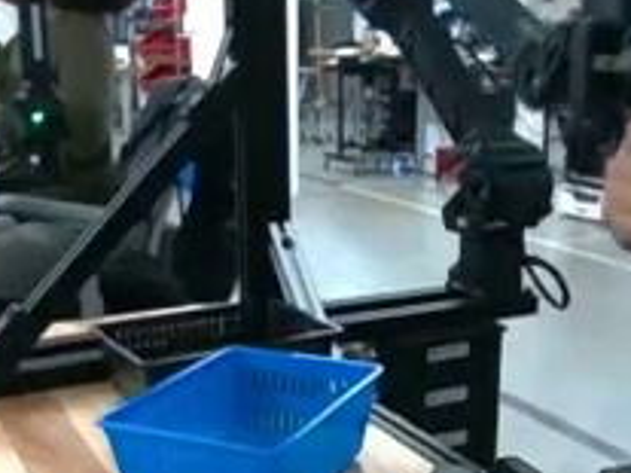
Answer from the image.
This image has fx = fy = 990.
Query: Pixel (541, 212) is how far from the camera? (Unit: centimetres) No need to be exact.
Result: roughly 92 centimetres
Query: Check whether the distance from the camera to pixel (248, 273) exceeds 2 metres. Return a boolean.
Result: false
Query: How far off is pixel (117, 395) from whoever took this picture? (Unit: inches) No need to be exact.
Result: roughly 29 inches
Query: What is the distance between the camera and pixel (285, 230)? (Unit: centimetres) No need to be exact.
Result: roughly 82 centimetres
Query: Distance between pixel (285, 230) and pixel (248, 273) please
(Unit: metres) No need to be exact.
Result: roughly 0.05 metres
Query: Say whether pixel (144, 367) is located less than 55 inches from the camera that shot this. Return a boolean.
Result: true
